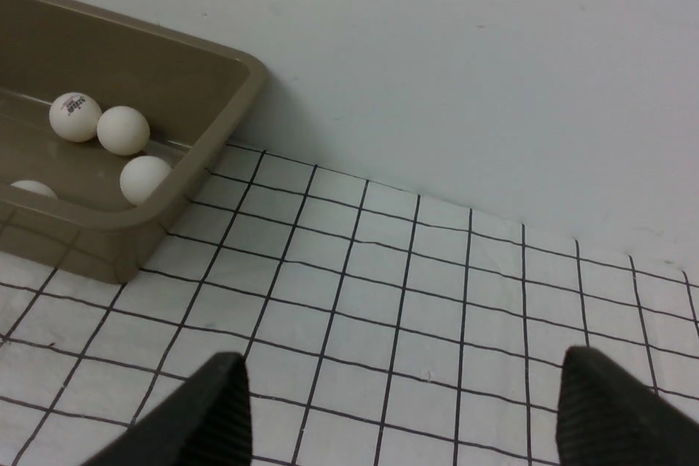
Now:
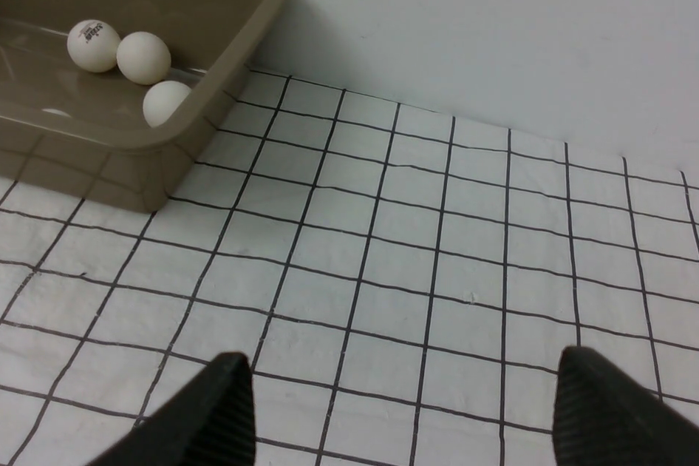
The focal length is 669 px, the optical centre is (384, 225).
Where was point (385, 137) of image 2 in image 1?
[352, 213]
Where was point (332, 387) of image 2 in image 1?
[289, 465]
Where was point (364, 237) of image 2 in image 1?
[328, 312]
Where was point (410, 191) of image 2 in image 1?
[374, 268]
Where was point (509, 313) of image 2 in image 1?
[464, 392]
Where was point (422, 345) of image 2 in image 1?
[379, 422]
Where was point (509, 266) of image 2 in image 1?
[465, 345]
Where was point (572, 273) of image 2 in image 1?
[524, 353]
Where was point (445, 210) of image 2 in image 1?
[407, 287]
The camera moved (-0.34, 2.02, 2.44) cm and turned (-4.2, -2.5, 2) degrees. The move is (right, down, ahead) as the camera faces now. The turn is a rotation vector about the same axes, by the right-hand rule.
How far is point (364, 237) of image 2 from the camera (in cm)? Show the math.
Same point in image 1: (328, 312)
Lens distortion: small
Without the rotation = (328, 312) rotated by (4.2, 2.5, -2) degrees = (360, 264)
Disparity in y = 264 - 237 = 27 px
Pixels from centre = 264 - 225 = 39 px
Depth = (focal length * move down - pixels from centre * move ahead) / disparity = (669 * 2.02 - 39 * 2.44) / 27 = (1351.38 - 95.16) / 27 = 1256.22 / 27 = 46.5 cm
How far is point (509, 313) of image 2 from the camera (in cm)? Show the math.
Same point in image 1: (464, 392)
Lens distortion: small
Without the rotation = (464, 392) rotated by (4.2, 2.5, -2) degrees = (497, 338)
Disparity in y = 338 - 313 = 25 px
Pixels from centre = 338 - 225 = 113 px
Depth = (focal length * move down - pixels from centre * move ahead) / disparity = (669 * 2.02 - 113 * 2.44) / 25 = (1351.38 - 275.72) / 25 = 1075.66 / 25 = 43.0 cm
